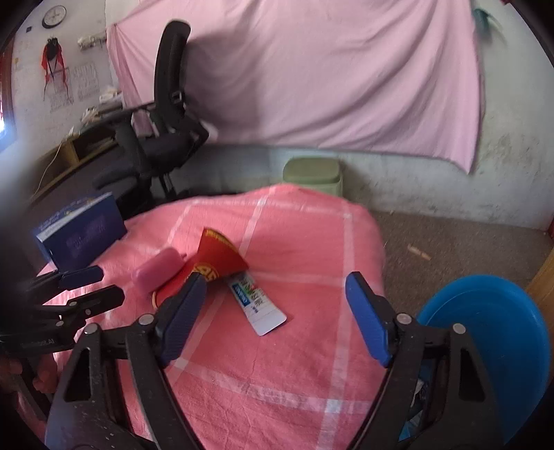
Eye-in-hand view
* **depth offset the surface at 287,309 relative to the surface at 161,315:** 7.8cm
* **camera range to the surface at 363,124:** 77.0cm
* **depth at the surface at 280,292:** 16.5cm
